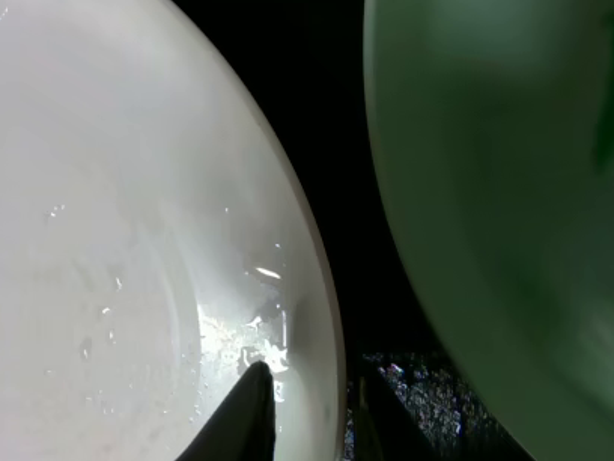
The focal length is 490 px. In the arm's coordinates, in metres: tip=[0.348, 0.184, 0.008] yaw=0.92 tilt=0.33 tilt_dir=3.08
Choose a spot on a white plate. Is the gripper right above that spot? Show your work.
White plate: at (75, 256)
Spot straight below the gripper: (305, 397)
Gap right in the picture ≈ -0.054 m
Gap up in the picture ≈ 0.025 m
Picture right, in the arm's axes = (cos(yaw), sin(yaw)) = (cos(0.92), sin(0.92)) = (0.606, 0.796)
Picture up, in the arm's axes = (-sin(yaw), cos(yaw)) = (-0.796, 0.606)
Move = gap right × picture right + gap up × picture up = -0.054 × (0.606, 0.796) + 0.025 × (-0.796, 0.606) = (-0.053, -0.028) m
Goal = tip + move = (0.348, 0.184) + (-0.053, -0.028) = (0.295, 0.156) m
Length of the move = √((-0.053)² + (-0.028)²) = 0.060 m
Lined up (within 0.02 m)? 0.060 ≥ 0.02, so no
